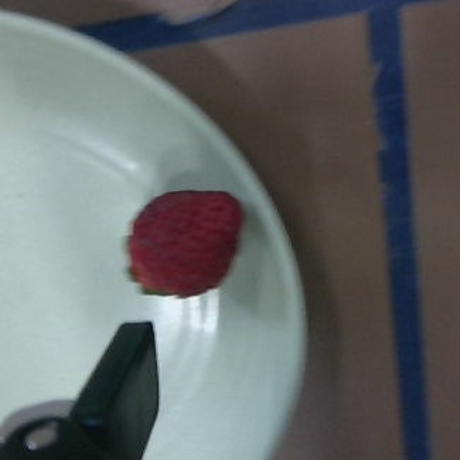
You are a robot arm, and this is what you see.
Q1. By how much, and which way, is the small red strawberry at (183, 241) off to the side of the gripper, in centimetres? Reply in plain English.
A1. Something like 4.6 cm left.

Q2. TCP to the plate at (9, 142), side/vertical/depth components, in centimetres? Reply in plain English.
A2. Shift 10.1 cm left, 4.0 cm up and 4.6 cm forward.

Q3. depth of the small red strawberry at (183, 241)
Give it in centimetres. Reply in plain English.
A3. Depth: 18.1 cm.

